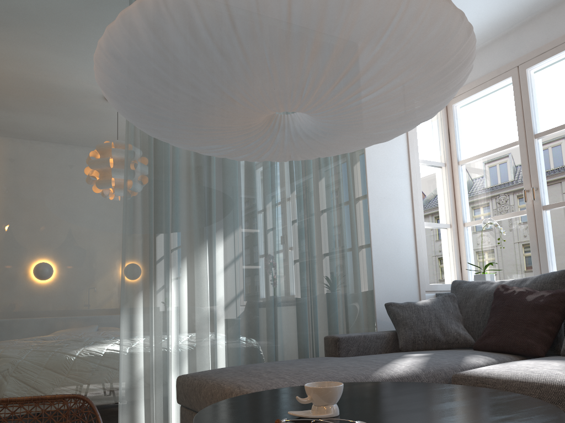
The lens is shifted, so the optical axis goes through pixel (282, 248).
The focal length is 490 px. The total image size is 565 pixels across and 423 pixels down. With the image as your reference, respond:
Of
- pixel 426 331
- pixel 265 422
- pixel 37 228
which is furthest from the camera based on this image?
pixel 426 331

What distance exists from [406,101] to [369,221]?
188 centimetres

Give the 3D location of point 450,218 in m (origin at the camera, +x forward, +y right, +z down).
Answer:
(4.11, 1.41, -0.25)

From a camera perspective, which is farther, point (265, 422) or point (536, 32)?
point (536, 32)

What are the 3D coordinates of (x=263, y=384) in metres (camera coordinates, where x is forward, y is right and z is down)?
(1.98, -0.08, 0.55)

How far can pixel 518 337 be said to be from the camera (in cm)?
261

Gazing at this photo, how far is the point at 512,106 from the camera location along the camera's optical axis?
28.1 m

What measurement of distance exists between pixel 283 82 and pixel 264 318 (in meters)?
1.82

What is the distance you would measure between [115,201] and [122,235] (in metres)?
0.19

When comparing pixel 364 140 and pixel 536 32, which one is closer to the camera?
pixel 364 140

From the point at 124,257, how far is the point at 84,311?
36cm

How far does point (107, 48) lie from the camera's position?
1580mm

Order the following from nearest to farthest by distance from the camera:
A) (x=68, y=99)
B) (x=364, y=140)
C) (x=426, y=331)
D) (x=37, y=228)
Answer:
1. (x=364, y=140)
2. (x=37, y=228)
3. (x=68, y=99)
4. (x=426, y=331)

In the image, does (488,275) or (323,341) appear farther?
(488,275)

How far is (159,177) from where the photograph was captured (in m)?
2.89

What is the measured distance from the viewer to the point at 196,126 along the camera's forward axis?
1.91 meters

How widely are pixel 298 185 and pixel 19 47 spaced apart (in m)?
1.82

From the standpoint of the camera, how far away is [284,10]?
134 cm

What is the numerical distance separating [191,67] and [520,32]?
316 cm

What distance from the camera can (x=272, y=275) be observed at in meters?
3.18

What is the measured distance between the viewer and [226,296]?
3003 mm

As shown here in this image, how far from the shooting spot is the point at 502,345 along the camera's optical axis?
266 cm

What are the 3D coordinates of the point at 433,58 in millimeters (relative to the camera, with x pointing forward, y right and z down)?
(1607, 499, -625)
